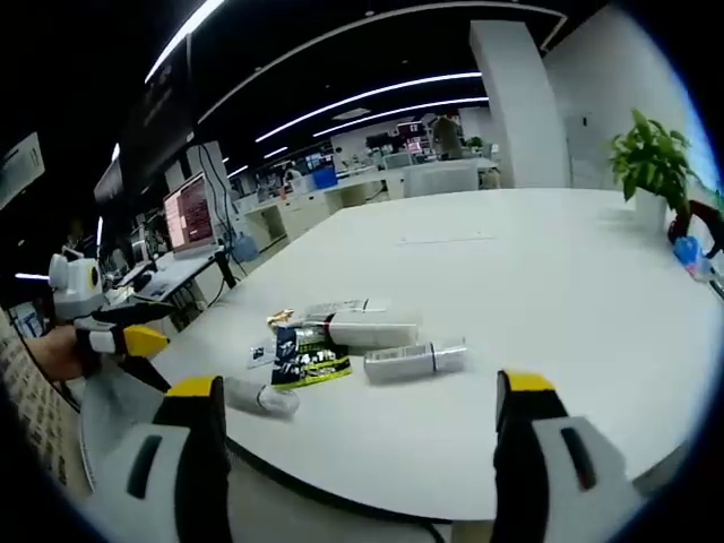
Prompt: Depth of the white tube seen at x=372, y=333 from the viewer? (Unit: mm) Answer in a sentence.
Response: The camera is 303 mm from the white tube seen at x=372, y=333.

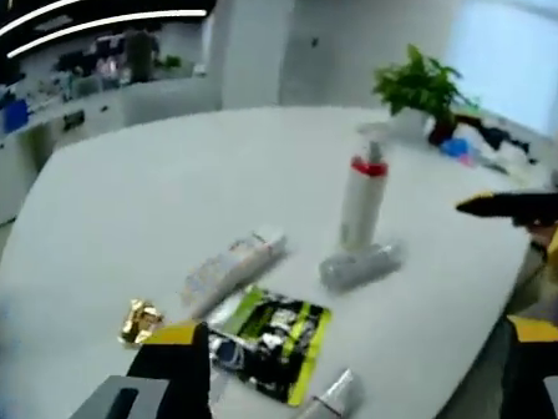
Prompt: Depth of the white tube seen at x=233, y=268 from the viewer? (Unit: mm) Answer in a sentence.
Response: The camera is 291 mm from the white tube seen at x=233, y=268.

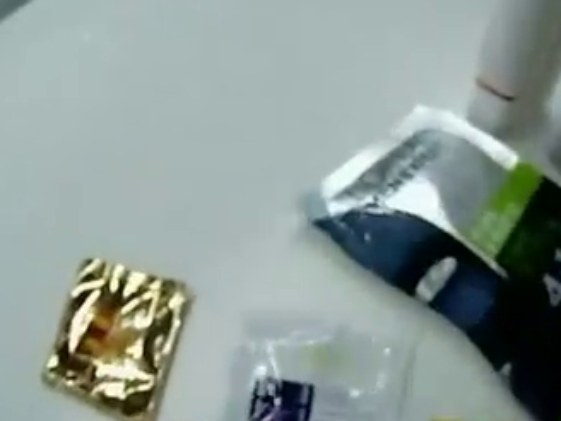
Prompt: Depth of the gold foil sachet seen at x=120, y=337 from the viewer? (Unit: mm) Answer in a sentence.
Response: The camera is 136 mm from the gold foil sachet seen at x=120, y=337.

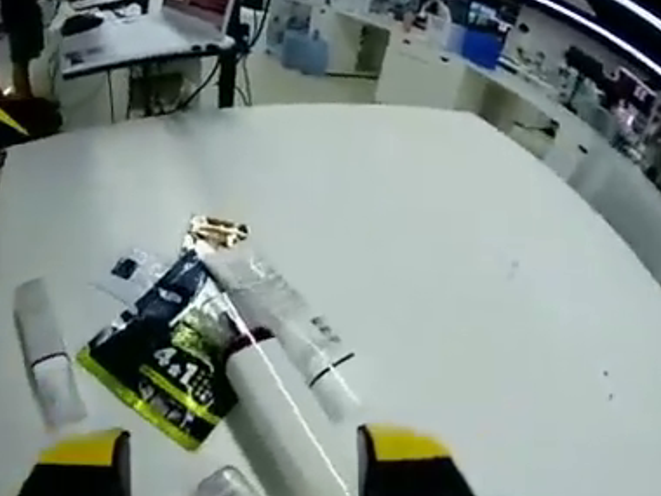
Prompt: Depth of the pouch seen at x=164, y=359 from the viewer? (Unit: mm) Answer in a sentence.
Response: The camera is 235 mm from the pouch seen at x=164, y=359.

